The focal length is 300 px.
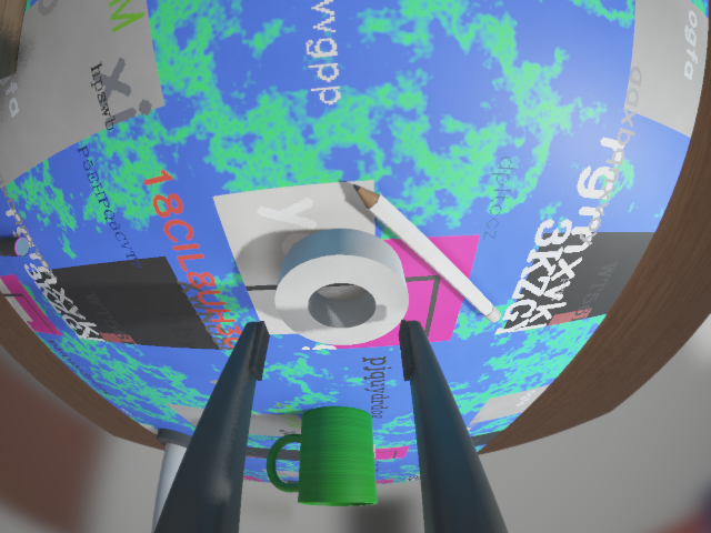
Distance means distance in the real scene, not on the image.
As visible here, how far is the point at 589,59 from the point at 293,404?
325 millimetres

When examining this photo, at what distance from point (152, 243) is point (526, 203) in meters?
0.19

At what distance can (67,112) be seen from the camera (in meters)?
0.08

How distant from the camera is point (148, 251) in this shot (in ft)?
0.44

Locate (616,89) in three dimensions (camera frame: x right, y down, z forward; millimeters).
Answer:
(119, -81, 80)

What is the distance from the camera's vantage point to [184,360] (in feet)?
0.68

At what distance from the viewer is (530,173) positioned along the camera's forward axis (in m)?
0.11

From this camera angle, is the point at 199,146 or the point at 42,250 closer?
the point at 199,146

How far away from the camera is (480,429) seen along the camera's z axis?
354mm

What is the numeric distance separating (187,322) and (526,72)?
0.750 feet

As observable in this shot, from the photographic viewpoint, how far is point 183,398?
0.26 meters

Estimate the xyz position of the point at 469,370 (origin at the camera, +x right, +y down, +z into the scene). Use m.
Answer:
(0.095, 0.087, 0.224)

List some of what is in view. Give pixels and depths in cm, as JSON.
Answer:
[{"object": "battery", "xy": [22, 247], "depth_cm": 11.4}, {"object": "pencil", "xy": [426, 250], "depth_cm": 13.0}, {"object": "mug", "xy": [331, 458], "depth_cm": 22.0}]

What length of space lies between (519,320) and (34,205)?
1.097ft

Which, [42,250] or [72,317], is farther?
[72,317]

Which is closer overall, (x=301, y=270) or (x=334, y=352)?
(x=301, y=270)

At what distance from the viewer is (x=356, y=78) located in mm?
89

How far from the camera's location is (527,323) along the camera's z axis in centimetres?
18.6
